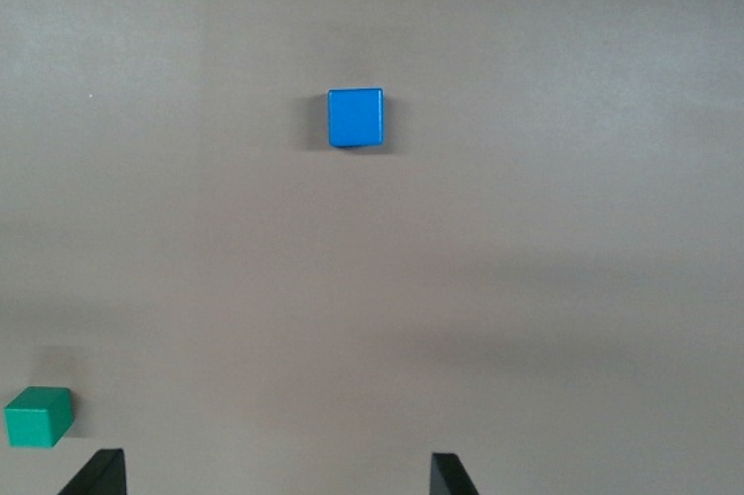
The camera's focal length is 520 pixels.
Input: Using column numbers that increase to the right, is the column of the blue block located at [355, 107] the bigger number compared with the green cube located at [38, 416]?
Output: yes
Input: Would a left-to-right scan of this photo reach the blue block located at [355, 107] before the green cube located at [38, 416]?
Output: no
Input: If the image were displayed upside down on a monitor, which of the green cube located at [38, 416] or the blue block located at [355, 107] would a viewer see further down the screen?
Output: the blue block
